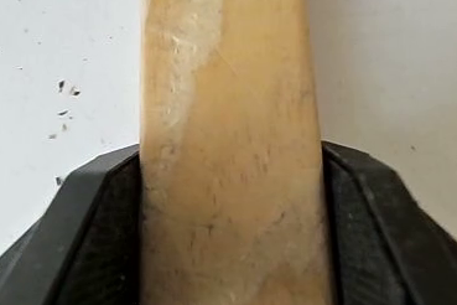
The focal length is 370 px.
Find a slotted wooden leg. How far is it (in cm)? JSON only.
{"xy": [226, 81], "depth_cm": 8.4}
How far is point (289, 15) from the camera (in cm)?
8.6
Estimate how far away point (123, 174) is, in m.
0.08
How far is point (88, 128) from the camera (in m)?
0.10
